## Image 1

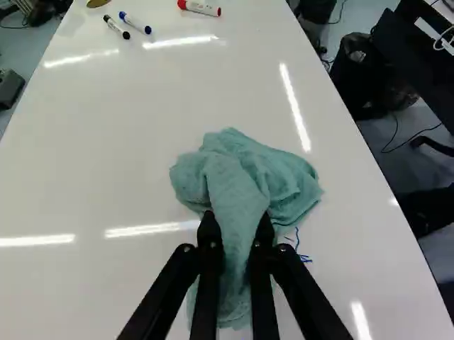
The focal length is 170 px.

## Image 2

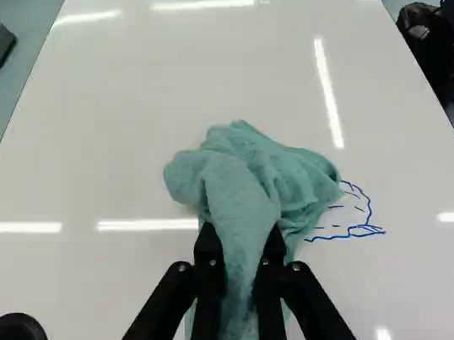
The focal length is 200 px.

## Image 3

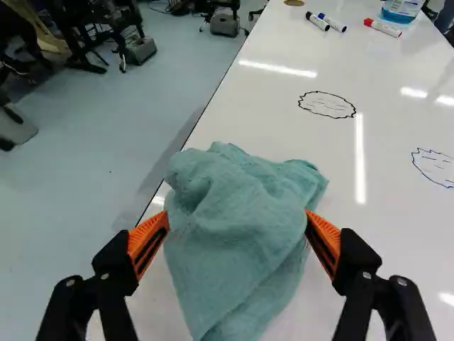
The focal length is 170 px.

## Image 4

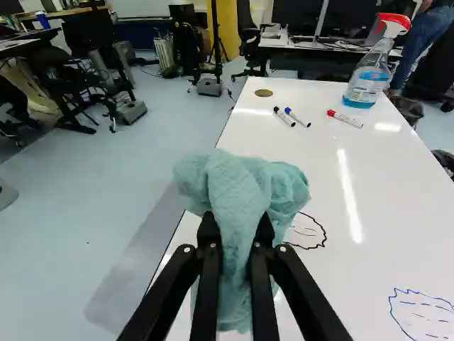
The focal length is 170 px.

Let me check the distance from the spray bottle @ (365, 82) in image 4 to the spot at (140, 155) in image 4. Roughly 172.6 centimetres.
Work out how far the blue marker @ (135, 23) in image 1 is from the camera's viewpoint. Roughly 38.3 centimetres.
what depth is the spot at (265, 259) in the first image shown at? Roughly 11.7 centimetres.
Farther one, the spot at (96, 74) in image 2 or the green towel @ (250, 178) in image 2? The spot at (96, 74) in image 2.
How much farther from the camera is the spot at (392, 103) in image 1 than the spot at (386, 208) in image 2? 95.1 centimetres.
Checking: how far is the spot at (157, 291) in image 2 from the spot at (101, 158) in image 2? Roughly 20.6 centimetres.
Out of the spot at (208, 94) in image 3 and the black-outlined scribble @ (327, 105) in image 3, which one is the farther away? The spot at (208, 94) in image 3.
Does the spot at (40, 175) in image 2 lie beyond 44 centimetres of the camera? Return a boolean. False
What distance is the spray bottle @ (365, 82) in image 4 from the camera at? Roughly 56.6 centimetres.
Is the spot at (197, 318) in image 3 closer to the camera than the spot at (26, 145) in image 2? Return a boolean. True
